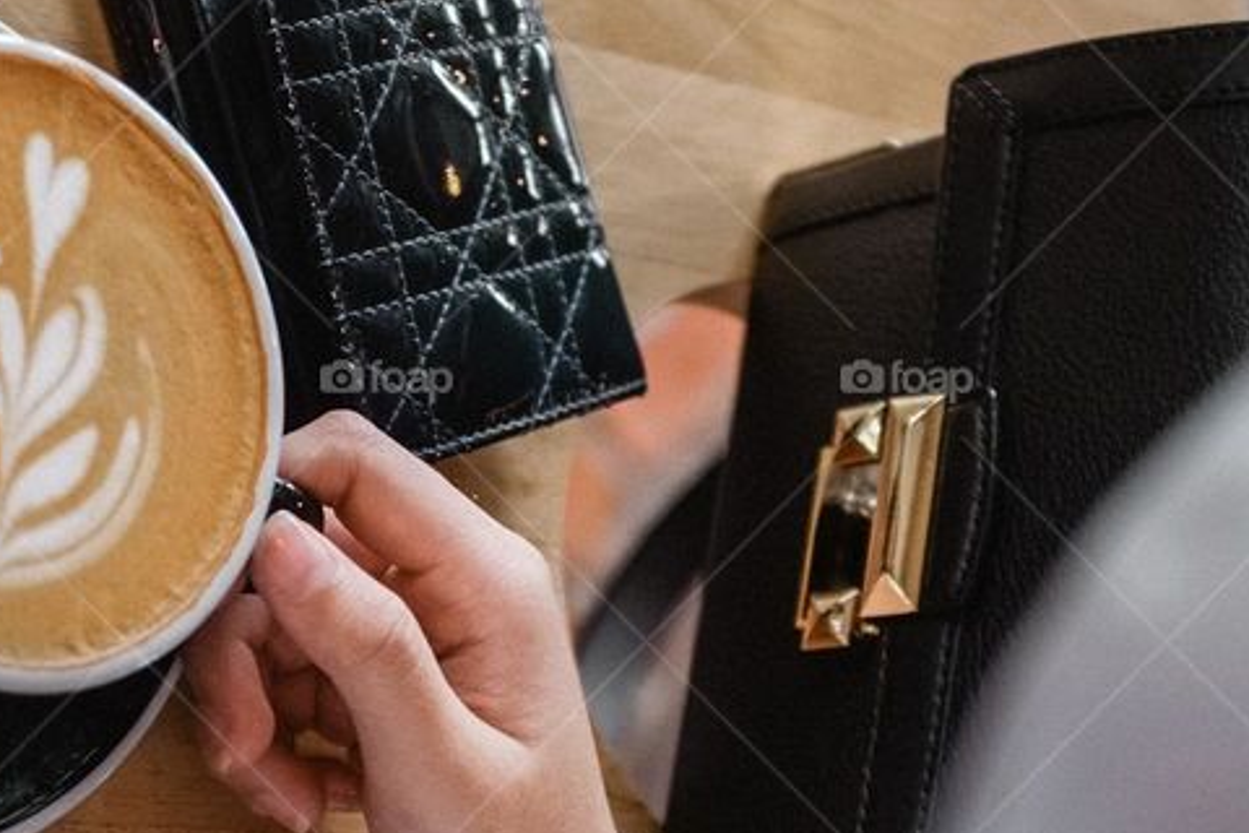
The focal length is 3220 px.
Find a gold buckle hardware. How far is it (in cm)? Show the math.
Position in the image: (870, 519)
Edge pixels: (833, 649), (904, 396)
Apparent span = sqrt((904 - 833)^2 + (649 - 396)^2) = 263 px
Physical span ≈ 4.9 cm
Distance from the camera = focal length * physical span / apparent span = 3220 * 4.9 / 263 = 60.0 cm
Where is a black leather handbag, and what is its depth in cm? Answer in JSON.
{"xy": [995, 428], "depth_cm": 59.2}
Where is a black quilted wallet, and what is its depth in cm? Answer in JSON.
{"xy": [383, 139], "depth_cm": 56.2}
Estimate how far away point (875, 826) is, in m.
0.59
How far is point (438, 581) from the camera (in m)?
0.56
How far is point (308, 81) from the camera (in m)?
0.55
